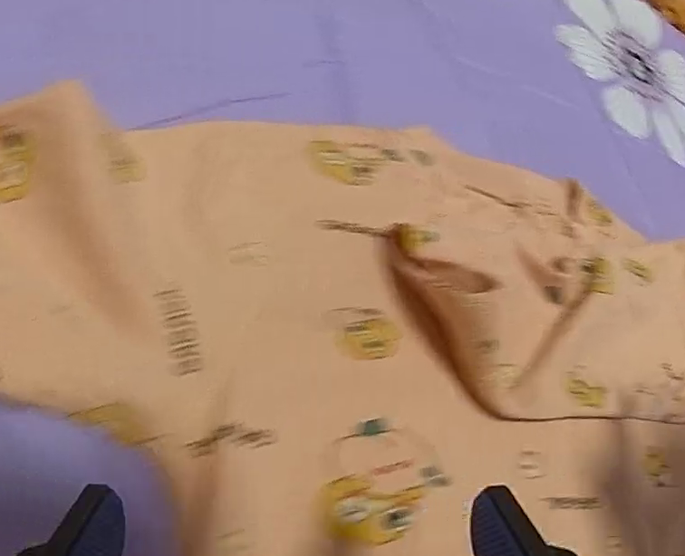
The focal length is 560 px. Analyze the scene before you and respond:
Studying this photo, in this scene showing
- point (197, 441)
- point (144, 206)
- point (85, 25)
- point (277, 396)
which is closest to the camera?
point (197, 441)

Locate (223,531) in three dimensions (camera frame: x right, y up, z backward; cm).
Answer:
(-3.4, -7.3, -14.8)

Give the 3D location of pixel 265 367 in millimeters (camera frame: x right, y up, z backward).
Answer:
(-26, -30, -186)

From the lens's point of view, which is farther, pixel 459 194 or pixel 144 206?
pixel 459 194

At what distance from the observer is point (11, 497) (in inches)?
5.26

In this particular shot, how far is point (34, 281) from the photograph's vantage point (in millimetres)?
168

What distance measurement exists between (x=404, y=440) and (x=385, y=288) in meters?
0.065

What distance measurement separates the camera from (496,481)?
196 millimetres

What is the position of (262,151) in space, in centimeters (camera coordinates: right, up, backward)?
(-3.5, 5.7, -24.5)

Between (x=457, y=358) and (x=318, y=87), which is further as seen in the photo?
(x=318, y=87)

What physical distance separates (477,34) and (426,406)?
33.6 cm

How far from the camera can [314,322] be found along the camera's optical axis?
0.205 metres

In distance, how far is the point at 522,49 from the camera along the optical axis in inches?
17.13

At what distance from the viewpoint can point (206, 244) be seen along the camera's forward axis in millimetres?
207

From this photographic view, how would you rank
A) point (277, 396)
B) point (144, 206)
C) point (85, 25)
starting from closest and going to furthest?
point (277, 396) → point (144, 206) → point (85, 25)

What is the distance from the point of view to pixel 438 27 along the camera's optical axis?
39.8 centimetres

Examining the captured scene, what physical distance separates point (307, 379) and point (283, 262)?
0.165 ft

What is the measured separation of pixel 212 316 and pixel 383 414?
0.070 m

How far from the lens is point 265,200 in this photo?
23.1cm

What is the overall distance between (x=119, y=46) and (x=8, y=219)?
0.427ft

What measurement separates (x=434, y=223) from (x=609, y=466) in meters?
0.140

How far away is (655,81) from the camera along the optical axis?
1.732 ft

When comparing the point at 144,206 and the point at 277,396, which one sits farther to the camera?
the point at 144,206
